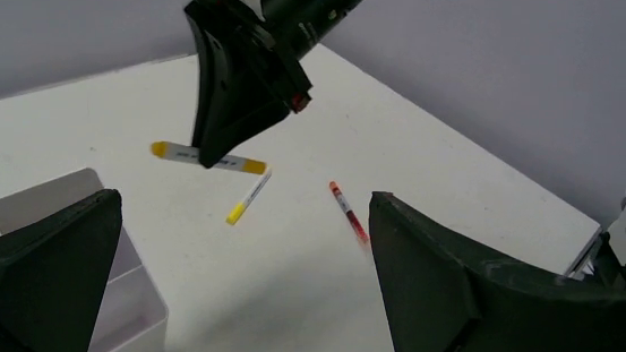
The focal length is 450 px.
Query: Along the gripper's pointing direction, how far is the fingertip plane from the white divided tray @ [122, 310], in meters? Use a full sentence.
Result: Projected onto the approach axis, the distance from the fingertips to the white divided tray @ [122, 310] comes to 0.067m.
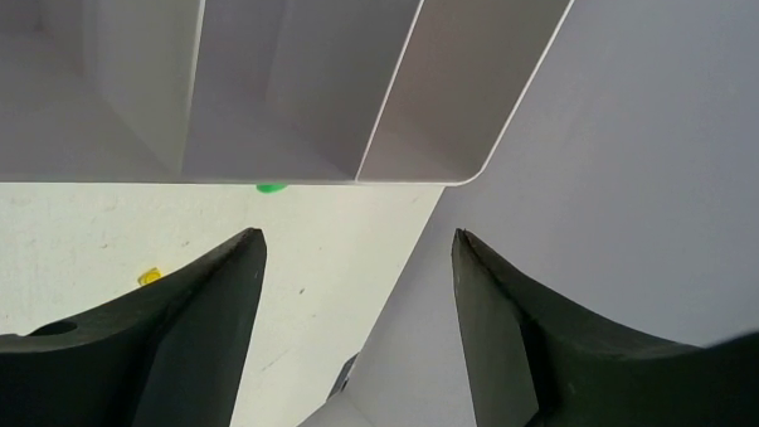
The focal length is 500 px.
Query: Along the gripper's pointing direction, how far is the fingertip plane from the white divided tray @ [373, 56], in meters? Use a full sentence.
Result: Projected onto the approach axis, the distance from the fingertips to the white divided tray @ [373, 56] comes to 0.037m.
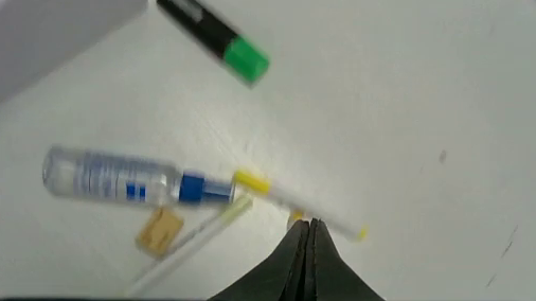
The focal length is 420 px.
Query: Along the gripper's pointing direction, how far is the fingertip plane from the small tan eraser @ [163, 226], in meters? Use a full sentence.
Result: Projected onto the approach axis, the distance from the fingertips to the small tan eraser @ [163, 226] comes to 0.091m.
